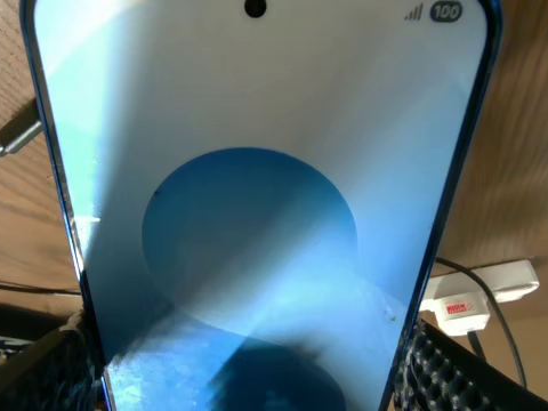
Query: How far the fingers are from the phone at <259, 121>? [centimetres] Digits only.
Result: 5.7
